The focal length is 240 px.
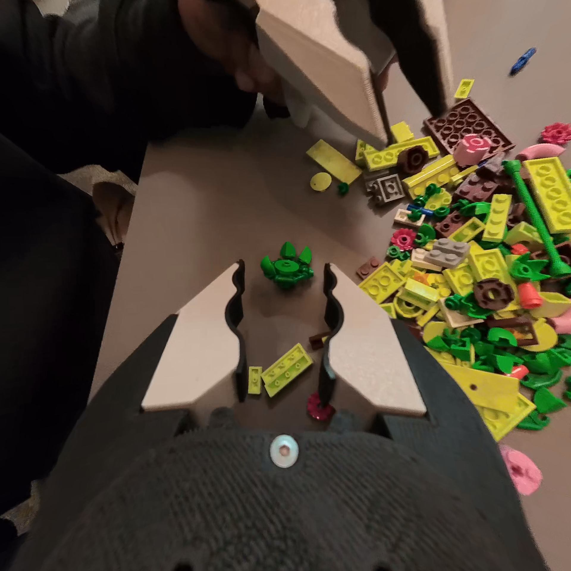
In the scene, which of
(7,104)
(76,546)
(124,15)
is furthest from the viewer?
(7,104)

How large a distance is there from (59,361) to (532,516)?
0.32 m

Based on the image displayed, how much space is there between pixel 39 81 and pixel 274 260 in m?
0.30

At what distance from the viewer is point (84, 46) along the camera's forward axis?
218mm

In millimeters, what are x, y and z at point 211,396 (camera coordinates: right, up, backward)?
(-20, -30, -65)

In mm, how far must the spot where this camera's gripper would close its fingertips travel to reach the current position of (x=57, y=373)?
214

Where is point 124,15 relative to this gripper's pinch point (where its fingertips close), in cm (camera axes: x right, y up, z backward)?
(-12.2, 18.9, -2.8)

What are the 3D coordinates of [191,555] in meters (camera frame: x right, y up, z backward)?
(-0.015, -0.043, -0.038)

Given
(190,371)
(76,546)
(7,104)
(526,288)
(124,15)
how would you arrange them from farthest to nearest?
(7,104) → (124,15) → (526,288) → (190,371) → (76,546)

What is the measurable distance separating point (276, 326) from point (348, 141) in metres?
0.15

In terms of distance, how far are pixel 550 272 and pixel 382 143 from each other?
10.3 cm

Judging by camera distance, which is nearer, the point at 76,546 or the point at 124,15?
the point at 76,546

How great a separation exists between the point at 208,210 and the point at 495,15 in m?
0.26

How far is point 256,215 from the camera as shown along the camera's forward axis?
191 millimetres

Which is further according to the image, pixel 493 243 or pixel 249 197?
pixel 249 197

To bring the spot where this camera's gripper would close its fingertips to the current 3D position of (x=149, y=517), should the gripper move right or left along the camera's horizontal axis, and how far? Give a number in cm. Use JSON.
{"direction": "left", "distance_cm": 2.4}

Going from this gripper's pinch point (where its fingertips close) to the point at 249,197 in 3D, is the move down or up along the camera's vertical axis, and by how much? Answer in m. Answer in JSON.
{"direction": "up", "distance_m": 0.058}

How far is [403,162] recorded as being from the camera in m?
0.15

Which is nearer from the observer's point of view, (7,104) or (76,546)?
(76,546)

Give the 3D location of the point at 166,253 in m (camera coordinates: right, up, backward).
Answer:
(-0.103, 0.028, -0.206)

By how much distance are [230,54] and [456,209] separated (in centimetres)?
17.6

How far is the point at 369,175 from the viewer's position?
6.55 inches

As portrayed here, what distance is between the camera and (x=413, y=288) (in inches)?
5.00

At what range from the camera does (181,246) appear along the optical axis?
0.667 ft

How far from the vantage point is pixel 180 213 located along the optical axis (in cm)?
21.4

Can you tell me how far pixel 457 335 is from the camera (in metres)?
0.12

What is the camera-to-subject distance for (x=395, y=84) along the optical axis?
188 mm
